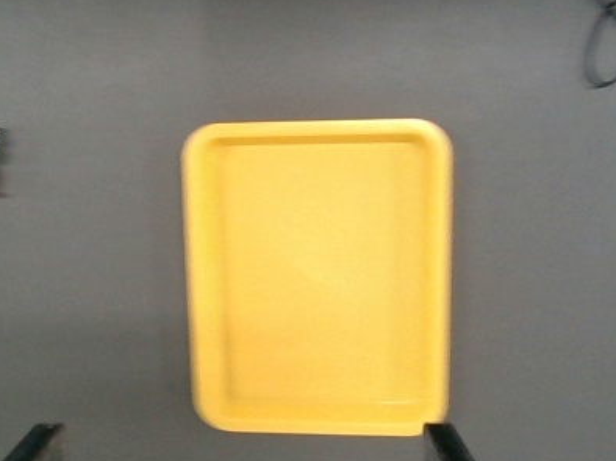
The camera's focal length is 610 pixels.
The spot at (202, 69) lies at roughly 0.632m from the camera.
Taking depth into account, the spot at (533, 119) and the spot at (202, 69) are 0.343m apart.
The range from the camera to the spot at (533, 119) is 0.621m.
Relative to the camera, the spot at (179, 233) sits at a depth of 0.661m.
